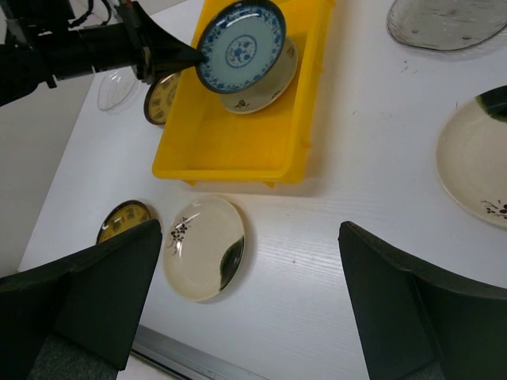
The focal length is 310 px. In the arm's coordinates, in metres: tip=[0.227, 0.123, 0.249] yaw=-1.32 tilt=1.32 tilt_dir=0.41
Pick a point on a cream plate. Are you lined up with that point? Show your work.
Cream plate: pixel (204, 239)
Spot straight below the gripper: (369, 279)
Error right in the image: about -0.233 m
Error up in the image: about 0.071 m
Image right, in the arm's axes = (cos(yaw), sin(yaw)) = (cos(-1.32), sin(-1.32)) = (0.248, -0.969)
Image up, in the arm's axes = (-sin(yaw), cos(yaw)) = (0.969, 0.248)
Move = error right * image right + error up * image up = -0.233 * (0.248, -0.969) + 0.071 * (0.969, 0.248) = (0.011, 0.243) m
Goal = tip + move = (0.227, 0.123) + (0.011, 0.243) = (0.238, 0.366) m
Length of the move = sqrt(0.011^2 + 0.243^2) = 0.243 m
Lined up (within 0.02 m)? 0.243 >= 0.02, so no
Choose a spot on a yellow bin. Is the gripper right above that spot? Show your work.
Yellow bin: pixel (208, 142)
Spot straight below the gripper: (369, 279)
Error right in the image: about -0.236 m
Error up in the image: about 0.238 m
Image right, in the arm's axes = (cos(yaw), sin(yaw)) = (cos(-1.32), sin(-1.32)) = (0.248, -0.969)
Image up, in the arm's axes = (-sin(yaw), cos(yaw)) = (0.969, 0.248)
Move = error right * image right + error up * image up = -0.236 * (0.248, -0.969) + 0.238 * (0.969, 0.248) = (0.172, 0.288) m
Goal = tip + move = (0.227, 0.123) + (0.172, 0.288) = (0.399, 0.411) m
Length of the move = sqrt(0.172^2 + 0.288^2) = 0.335 m
Lined up (within 0.02 m)? 0.335 >= 0.02, so no
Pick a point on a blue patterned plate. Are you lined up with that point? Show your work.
Blue patterned plate: pixel (242, 41)
Spot straight below the gripper: (369, 279)
Error right in the image: about -0.124 m
Error up in the image: about 0.345 m
Image right, in the arm's axes = (cos(yaw), sin(yaw)) = (cos(-1.32), sin(-1.32)) = (0.248, -0.969)
Image up, in the arm's axes = (-sin(yaw), cos(yaw)) = (0.969, 0.248)
Move = error right * image right + error up * image up = -0.124 * (0.248, -0.969) + 0.345 * (0.969, 0.248) = (0.304, 0.206) m
Goal = tip + move = (0.227, 0.123) + (0.304, 0.206) = (0.531, 0.329) m
Length of the move = sqrt(0.304^2 + 0.206^2) = 0.367 m
Lined up (within 0.02 m)? 0.367 >= 0.02, so no
